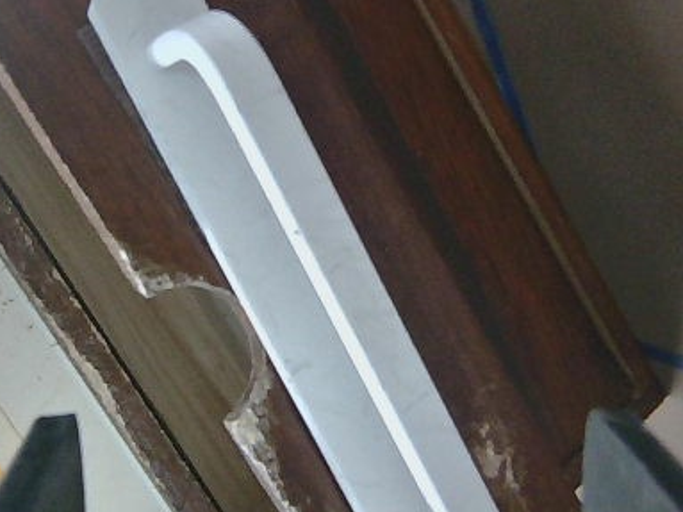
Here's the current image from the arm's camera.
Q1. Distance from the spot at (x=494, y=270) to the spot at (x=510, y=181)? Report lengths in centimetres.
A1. roughly 3.9cm

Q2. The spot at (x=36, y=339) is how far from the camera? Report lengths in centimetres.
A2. roughly 28.1cm

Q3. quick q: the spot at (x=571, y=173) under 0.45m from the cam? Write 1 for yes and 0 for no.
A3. 1

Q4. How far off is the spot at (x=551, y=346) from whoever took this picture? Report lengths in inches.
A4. roughly 14.5in

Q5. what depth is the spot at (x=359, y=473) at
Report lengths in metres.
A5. roughly 0.224m

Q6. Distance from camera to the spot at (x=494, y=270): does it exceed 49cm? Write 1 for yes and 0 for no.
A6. 0

